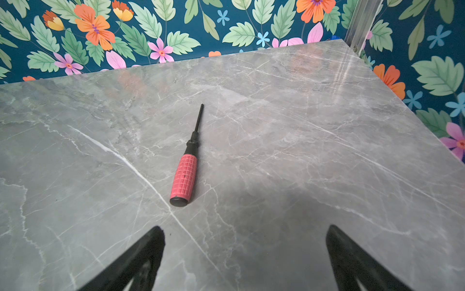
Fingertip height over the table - 70 mm.
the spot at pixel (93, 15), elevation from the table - 97 mm.
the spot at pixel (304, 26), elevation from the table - 35 mm.
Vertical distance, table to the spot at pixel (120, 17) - 89 mm.
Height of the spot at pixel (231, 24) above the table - 55 mm.
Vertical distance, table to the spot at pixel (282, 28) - 37 mm.
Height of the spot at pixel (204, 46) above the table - 22 mm.
